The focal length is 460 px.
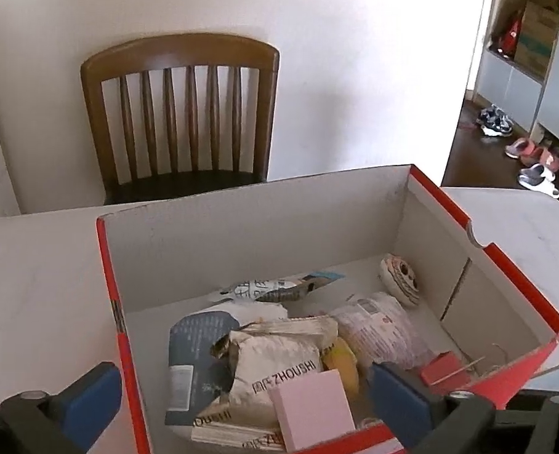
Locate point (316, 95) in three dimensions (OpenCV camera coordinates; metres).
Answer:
(0.098, -0.346, 1.173)

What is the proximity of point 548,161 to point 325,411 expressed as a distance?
8.118 feet

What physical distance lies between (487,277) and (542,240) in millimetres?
255

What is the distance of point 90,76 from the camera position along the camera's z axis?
0.921 metres

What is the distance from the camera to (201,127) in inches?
44.58

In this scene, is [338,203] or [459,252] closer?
[459,252]

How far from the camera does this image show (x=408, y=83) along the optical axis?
1.209 metres

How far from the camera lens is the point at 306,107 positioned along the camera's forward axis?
1192 mm

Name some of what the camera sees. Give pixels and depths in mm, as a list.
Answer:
- wooden chair (179, 51): 992 mm
- white table (6, 267): 419 mm

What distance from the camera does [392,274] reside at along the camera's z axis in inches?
15.66

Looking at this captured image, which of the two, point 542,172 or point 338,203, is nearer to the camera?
point 338,203

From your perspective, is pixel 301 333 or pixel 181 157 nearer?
pixel 301 333

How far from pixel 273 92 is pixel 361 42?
0.919 feet

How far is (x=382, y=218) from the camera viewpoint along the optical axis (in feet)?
1.424

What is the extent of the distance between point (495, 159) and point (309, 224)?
228.7 centimetres

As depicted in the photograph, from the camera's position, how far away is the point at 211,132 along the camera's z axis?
1.138 metres

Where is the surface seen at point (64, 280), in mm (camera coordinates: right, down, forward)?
(-209, 51, 413)

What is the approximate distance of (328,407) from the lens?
247 mm
